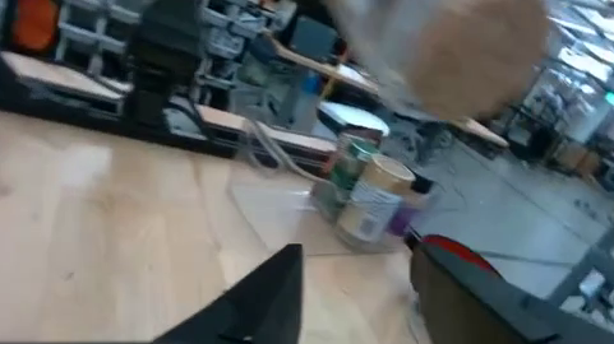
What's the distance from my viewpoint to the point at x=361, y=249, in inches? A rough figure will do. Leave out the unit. 20
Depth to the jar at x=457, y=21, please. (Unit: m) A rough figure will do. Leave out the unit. 0.07
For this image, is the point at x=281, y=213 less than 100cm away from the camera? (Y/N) Y
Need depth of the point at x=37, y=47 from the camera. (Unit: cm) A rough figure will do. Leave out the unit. 224
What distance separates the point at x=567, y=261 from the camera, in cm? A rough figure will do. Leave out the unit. 352
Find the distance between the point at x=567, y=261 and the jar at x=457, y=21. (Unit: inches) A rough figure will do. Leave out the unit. 166
